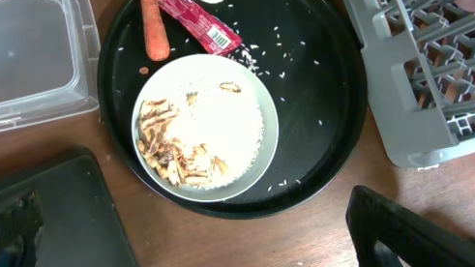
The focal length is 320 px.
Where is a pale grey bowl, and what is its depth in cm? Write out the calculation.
Pixel: (190, 68)
Endpoints: (205, 54), (205, 201)
Apparent size = 201 - 54 = 147 px
True size ≈ 18.6 cm
Distance from the camera = focal length · true size / apparent size = 320 · 18.6 / 147 = 40.5 cm
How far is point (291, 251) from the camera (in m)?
0.392
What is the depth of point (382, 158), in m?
0.441
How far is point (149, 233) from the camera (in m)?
0.380
